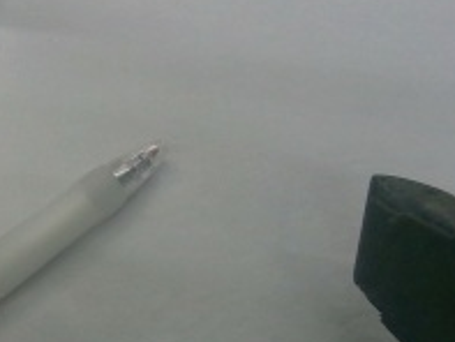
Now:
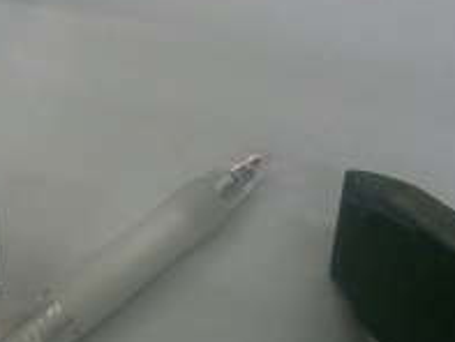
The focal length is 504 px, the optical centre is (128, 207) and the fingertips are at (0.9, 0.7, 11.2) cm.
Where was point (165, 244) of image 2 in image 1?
[70, 224]
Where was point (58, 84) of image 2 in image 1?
[1, 92]
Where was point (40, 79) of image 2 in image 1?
out of view
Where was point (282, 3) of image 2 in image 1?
[195, 16]
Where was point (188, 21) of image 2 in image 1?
[112, 35]
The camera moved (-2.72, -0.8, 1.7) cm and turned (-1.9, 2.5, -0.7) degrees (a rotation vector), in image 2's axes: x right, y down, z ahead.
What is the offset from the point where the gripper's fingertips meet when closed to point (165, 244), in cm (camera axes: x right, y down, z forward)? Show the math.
Match in image 1: (70, 224)
Lens distortion: small
With the camera's turn undone = (70, 224) rotated by (1.9, -2.5, 0.7) degrees = (48, 206)
Disparity in x = 48 - 165 = -117 px
Pixels from centre = 48 - 128 = -80 px
Depth = (focal length * move right - pixels from centre * move ahead) / disparity = (504 * (-2.72) - (-80) * 1.7) / (-117) = (-1370.88 - (-136)) / (-117) = -1234.88 / (-117) = 10.6 cm
Right of the camera = (x - centre x) * depth / focal length = (165 - 128) * 10.6 / 504 = 0.8 cm
Down from the camera = (y - centre y) * depth / focal length = (244 - 207) * 10.6 / 504 = 0.8 cm
Offset = (right, down, depth) - fingertips = (0.8, 0.8, 10.6) - (0.9, 0.7, 11.2) = (-0.1, 0.1, -0.6) cm
If I closed now, would that point be between the fingertips? yes
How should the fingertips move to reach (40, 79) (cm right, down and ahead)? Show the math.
Match in image 1: out of view, so can't triangulate
Depth ~ 13.1 cm
Right of the camera = (x - centre x) * depth / focal length = (40 - 128) * 13.1 / 504 = -2.3 cm
Down from the camera = (y - centre y) * depth / focal length = (79 - 207) * 13.1 / 504 = -3.3 cm
Offset = (right, down, depth) - fingertips = (-2.3, -3.3, 13.1) - (0.9, 0.7, 11.2) = (-3.2, -4.0, 1.9) cm
If I closed now, would that point be between the fingertips? no
